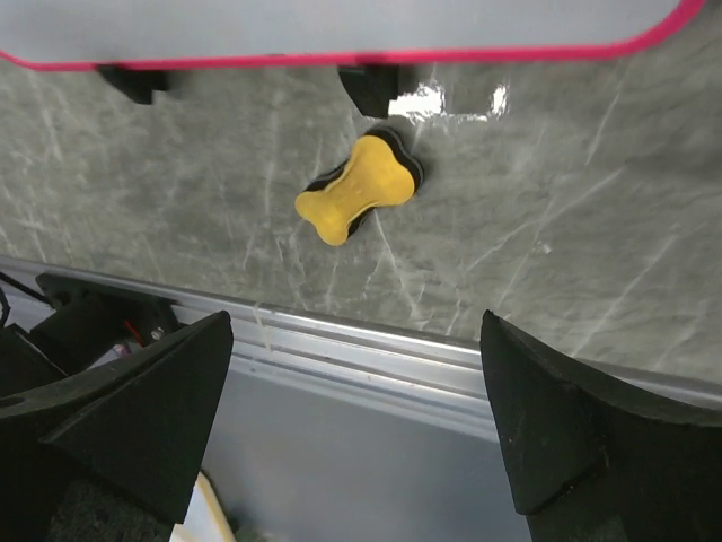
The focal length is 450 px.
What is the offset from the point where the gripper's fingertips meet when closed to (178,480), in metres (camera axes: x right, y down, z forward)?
(-0.042, 0.034, -0.039)

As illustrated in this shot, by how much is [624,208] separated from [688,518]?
0.17m

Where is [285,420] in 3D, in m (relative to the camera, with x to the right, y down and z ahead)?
(-0.085, 0.153, 0.447)

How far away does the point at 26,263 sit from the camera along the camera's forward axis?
0.50 meters

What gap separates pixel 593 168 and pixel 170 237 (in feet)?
1.00

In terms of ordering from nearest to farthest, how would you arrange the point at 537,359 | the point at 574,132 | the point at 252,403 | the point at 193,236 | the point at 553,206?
the point at 537,359 → the point at 574,132 → the point at 553,206 → the point at 193,236 → the point at 252,403

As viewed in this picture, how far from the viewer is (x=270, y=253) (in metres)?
0.32

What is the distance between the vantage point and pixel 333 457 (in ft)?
1.48

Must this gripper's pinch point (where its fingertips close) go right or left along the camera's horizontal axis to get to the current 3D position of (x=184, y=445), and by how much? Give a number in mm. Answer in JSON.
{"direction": "left", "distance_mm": 42}

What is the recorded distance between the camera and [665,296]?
21.3cm

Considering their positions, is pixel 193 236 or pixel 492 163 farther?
pixel 193 236

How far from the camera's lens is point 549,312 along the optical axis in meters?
0.25

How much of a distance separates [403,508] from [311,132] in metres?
0.39

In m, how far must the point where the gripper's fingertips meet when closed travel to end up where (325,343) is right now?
0.21

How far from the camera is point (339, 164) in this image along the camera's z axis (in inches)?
9.75

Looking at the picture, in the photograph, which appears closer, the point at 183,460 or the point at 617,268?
the point at 183,460

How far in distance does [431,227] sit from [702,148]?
0.12 meters

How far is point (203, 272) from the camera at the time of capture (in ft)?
1.19

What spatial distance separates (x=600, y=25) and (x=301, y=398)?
359mm

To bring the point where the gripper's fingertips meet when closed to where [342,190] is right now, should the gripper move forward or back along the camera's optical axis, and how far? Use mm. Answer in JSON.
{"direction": "forward", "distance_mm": 84}

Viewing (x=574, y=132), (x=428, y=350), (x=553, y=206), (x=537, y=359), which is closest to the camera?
(x=537, y=359)

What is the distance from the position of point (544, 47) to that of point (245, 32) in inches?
4.71

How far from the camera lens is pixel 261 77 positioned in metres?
0.24

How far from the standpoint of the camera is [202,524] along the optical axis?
670 millimetres

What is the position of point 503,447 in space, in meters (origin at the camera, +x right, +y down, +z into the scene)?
(0.037, 0.049, 0.121)

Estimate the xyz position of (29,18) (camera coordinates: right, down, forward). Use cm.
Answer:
(-16.7, -12.3, 21.6)

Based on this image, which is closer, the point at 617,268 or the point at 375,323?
the point at 617,268
